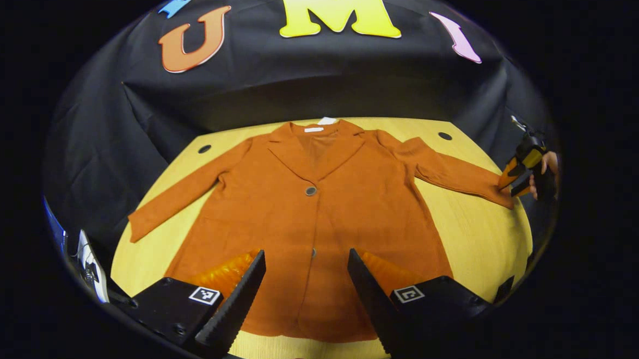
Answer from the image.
Query: What's the spatial distance between the rust-orange jacket at x=309, y=223 and the spot at pixel x=191, y=92? Answer in cm. No need to be exact. Use a full sentence.
Result: The segment joining the rust-orange jacket at x=309, y=223 and the spot at pixel x=191, y=92 has a length of 61 cm.
Query: What's the spatial distance between the spot at pixel x=360, y=65 and the spot at pixel x=207, y=192? Answer in cm. No need to be exact. Use a full sentence.
Result: The segment joining the spot at pixel x=360, y=65 and the spot at pixel x=207, y=192 has a length of 55 cm.
Query: What's the spatial distance between the spot at pixel x=178, y=96 and the spot at pixel x=303, y=97? Answer in cm. No need to be exact. Use a full sentence.
Result: The segment joining the spot at pixel x=178, y=96 and the spot at pixel x=303, y=97 has a length of 47 cm.
Query: What's the spatial distance between the spot at pixel x=417, y=235 and the spot at pixel x=221, y=159? Answer in cm. No need to be exact. Use a full sentence.
Result: The segment joining the spot at pixel x=417, y=235 and the spot at pixel x=221, y=159 has a length of 49 cm.
Query: Compute the depth of the rust-orange jacket at x=309, y=223 in camera coordinates. Answer in cm. No need to be exact. Use a full sentence.
Result: In this image, the depth of the rust-orange jacket at x=309, y=223 is roughly 26 cm.
Query: What's the distance from my viewpoint to the spot at pixel x=207, y=192? Answer in cm. No need to be exact. Use a full sentence.
Result: The spot at pixel x=207, y=192 is at a depth of 34 cm.
Query: Find the depth of the spot at pixel x=221, y=159. Answer in cm. No need to be exact. Use a full sentence.
Result: The estimated depth of the spot at pixel x=221, y=159 from the camera is 42 cm.
Query: Which has the lower depth value, the spot at pixel x=417, y=235 or the spot at pixel x=360, y=65? Use a full sentence.
Result: In this photo, of the spot at pixel x=417, y=235 and the spot at pixel x=360, y=65, the one closer to the camera is the spot at pixel x=417, y=235.
